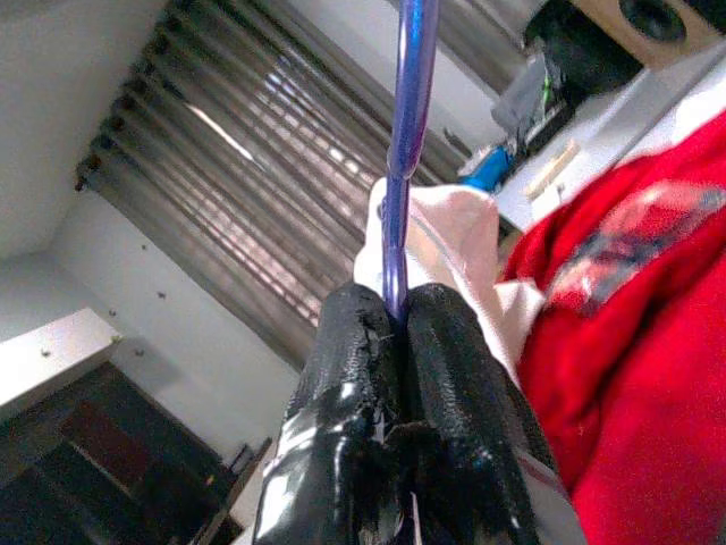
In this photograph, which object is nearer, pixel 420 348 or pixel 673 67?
pixel 420 348

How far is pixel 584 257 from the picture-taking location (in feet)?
0.856

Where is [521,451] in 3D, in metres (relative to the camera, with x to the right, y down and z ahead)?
(0.021, 0.024, 0.060)

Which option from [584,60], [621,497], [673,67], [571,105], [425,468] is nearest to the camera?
[425,468]

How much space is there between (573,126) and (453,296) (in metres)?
1.155

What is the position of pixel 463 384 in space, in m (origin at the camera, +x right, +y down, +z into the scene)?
(0.014, 0.016, 0.065)

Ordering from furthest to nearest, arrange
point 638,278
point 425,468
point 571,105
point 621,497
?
point 571,105
point 638,278
point 621,497
point 425,468

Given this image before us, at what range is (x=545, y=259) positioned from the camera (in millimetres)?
357

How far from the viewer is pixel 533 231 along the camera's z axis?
39.5 cm

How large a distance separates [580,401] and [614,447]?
0.024 meters

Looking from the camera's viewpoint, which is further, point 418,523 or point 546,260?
point 546,260

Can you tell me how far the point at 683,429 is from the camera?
6.34 inches

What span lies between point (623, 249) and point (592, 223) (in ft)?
0.310

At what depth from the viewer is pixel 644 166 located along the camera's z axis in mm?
326

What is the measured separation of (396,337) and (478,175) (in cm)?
141.0

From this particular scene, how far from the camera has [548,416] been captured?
0.667ft

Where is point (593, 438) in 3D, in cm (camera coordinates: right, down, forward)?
(9.5, 7.0, 18.9)

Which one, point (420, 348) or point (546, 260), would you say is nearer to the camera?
point (420, 348)

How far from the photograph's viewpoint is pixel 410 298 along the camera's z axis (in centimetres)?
8.9

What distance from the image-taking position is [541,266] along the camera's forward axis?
35.4 centimetres

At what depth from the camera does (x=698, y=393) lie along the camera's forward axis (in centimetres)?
16.6

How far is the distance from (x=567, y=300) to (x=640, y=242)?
0.149ft
